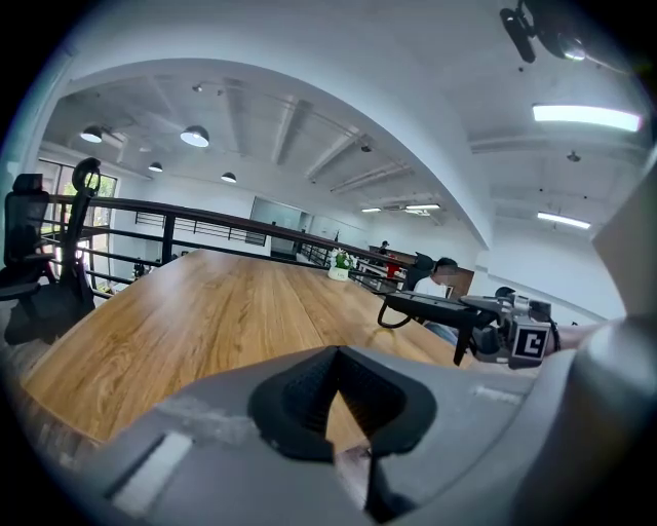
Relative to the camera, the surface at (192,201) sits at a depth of 389 centimetres.
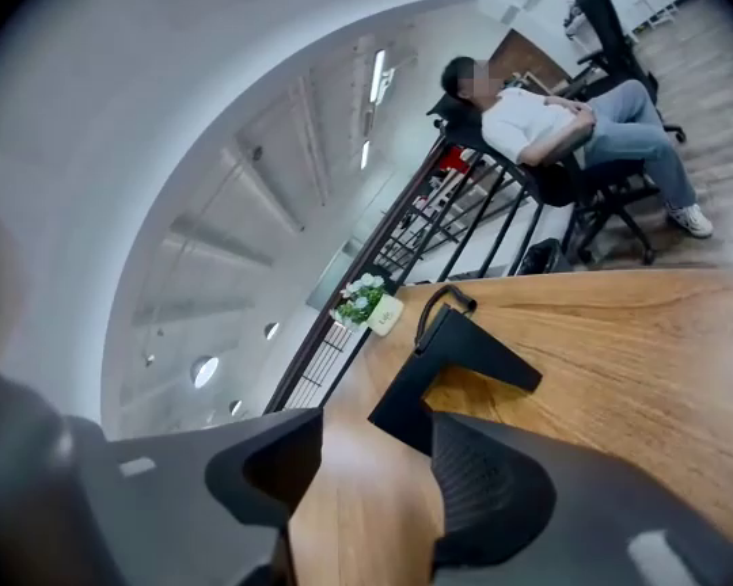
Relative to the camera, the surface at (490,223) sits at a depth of 228 centimetres.
